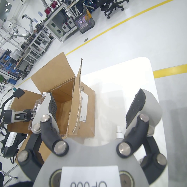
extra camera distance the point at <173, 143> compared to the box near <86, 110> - 0.24 m.
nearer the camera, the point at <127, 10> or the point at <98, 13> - The point at <127, 10>.
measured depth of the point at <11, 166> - 1.78 m.
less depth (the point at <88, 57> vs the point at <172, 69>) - The point at <172, 69>.
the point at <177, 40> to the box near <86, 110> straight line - 1.34 m.
